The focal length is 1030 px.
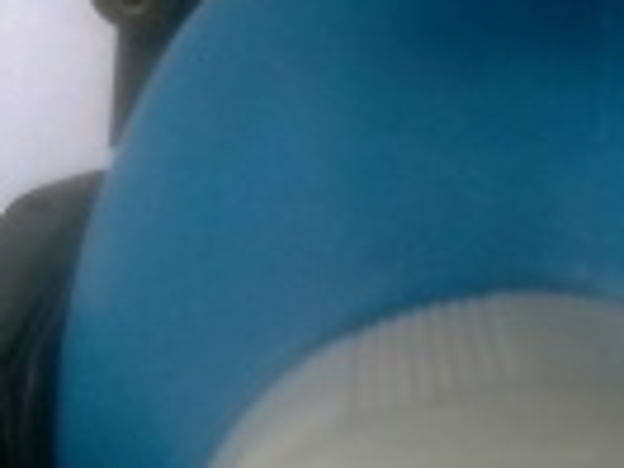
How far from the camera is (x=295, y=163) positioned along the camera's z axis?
0.07 m

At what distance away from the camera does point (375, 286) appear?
0.07 metres

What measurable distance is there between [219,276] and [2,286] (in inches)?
0.92

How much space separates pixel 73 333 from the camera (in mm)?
81

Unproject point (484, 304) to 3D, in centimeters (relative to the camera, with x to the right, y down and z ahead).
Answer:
(1.1, 0.4, 6.4)

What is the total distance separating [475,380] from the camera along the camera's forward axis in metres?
0.06

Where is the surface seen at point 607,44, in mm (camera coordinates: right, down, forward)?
(20, -13, 68)

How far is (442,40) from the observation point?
6.9cm

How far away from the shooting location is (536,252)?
0.07m

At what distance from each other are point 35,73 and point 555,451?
1.131 feet

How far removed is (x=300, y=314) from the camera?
68 mm

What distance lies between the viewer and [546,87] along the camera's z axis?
0.07m

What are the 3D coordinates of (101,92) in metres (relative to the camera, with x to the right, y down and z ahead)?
(-0.077, -0.052, 0.371)

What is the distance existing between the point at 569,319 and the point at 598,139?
0.01 m

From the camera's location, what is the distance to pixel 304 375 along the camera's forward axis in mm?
64

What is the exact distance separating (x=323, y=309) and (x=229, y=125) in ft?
0.05
